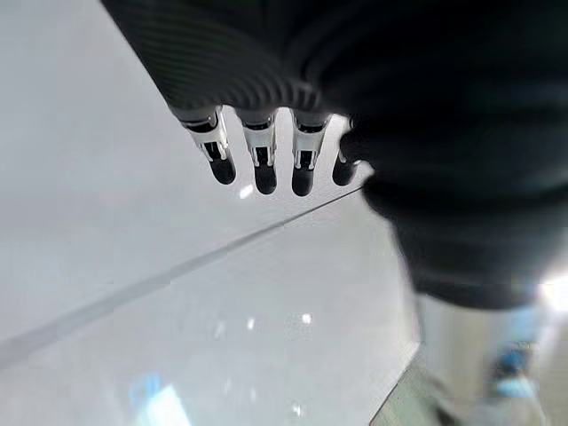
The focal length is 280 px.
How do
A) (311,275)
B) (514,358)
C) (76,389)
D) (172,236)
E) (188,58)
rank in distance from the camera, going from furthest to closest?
(311,275), (172,236), (76,389), (514,358), (188,58)

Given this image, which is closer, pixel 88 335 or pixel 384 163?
pixel 384 163

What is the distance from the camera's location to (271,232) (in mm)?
710

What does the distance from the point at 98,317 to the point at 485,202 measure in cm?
55.4

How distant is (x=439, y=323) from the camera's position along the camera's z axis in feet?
0.51

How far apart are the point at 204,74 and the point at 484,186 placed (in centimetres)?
11.7

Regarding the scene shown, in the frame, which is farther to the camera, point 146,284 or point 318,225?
point 318,225

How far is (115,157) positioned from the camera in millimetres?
525

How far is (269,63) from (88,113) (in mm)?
563

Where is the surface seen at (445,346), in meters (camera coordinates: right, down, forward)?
(0.093, 0.070, 0.166)

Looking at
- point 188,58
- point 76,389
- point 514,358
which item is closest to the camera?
point 188,58

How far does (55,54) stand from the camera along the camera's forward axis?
1.625ft

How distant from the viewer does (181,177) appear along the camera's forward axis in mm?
595

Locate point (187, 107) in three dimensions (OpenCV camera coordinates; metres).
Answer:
(-0.061, -0.072, 0.165)

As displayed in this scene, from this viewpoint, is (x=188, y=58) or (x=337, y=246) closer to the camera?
(x=188, y=58)

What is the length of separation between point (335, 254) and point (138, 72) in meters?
0.66

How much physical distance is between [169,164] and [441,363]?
0.58 metres

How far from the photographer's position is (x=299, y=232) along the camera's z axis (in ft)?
2.52

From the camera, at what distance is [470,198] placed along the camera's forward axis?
0.07 metres

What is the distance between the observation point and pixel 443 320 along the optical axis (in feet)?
0.50

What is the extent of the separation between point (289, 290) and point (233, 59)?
0.64m

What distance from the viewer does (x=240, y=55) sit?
10.6 centimetres

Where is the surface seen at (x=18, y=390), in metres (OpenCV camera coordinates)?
(-0.381, 0.225, 0.383)
